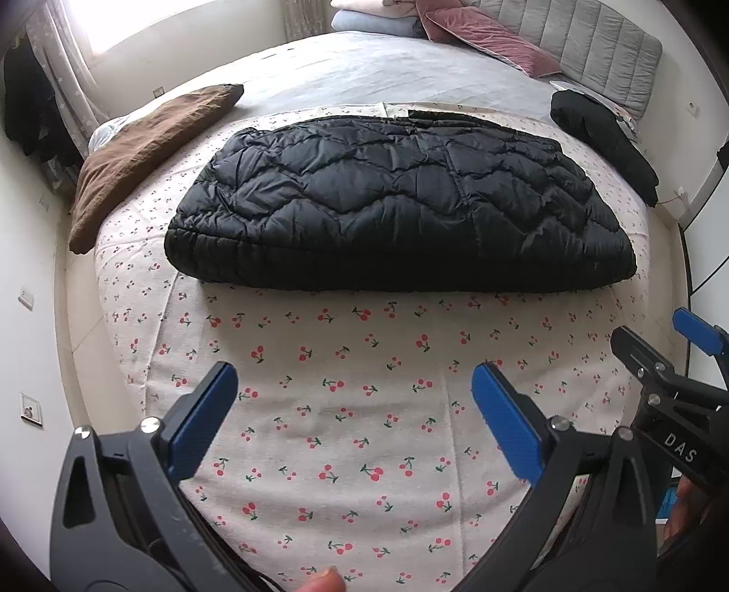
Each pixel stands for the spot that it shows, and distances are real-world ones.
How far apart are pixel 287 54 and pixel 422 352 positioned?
1331 millimetres

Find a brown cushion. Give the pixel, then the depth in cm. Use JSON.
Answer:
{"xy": [141, 150], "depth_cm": 42.9}

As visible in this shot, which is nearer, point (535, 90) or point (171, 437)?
point (171, 437)

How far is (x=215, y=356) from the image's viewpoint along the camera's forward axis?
24.9cm

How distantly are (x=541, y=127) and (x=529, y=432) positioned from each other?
29.14 inches

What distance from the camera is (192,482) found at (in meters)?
0.181

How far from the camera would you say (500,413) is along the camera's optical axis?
0.288 ft

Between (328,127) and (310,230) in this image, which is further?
(328,127)

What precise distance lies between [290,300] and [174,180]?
37.4cm

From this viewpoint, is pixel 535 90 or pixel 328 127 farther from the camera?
pixel 535 90

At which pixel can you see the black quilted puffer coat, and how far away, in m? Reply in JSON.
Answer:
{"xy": [400, 205], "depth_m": 0.226}

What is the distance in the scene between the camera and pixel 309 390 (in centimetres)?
23.4

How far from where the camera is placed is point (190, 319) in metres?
0.270

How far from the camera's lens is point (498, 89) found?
62.4cm

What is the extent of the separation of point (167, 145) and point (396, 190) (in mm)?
554

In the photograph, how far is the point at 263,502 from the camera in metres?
0.178

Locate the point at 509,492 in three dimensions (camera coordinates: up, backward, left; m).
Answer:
(-0.183, -0.170, -0.138)

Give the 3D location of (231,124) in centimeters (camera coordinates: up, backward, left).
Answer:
(37.5, -51.8, 28.4)

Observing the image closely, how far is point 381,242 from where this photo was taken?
8.93 inches
